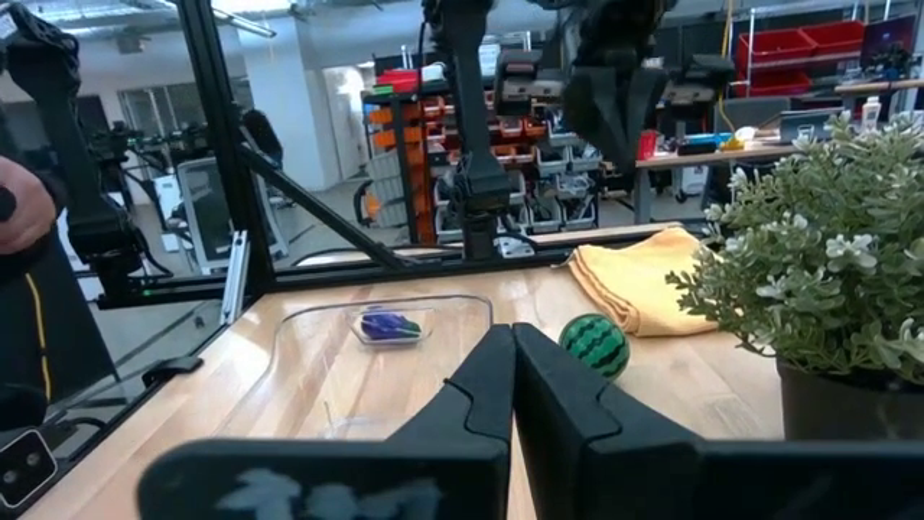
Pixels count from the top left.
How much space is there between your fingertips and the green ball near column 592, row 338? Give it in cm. ~31.4 cm.
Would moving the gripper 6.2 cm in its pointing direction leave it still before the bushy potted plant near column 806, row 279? Yes.
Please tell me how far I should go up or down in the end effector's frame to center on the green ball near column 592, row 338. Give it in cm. 14.9 cm down.
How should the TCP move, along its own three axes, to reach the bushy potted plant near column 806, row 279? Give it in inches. 6.3 in right, 1.4 in down and 4.7 in forward.
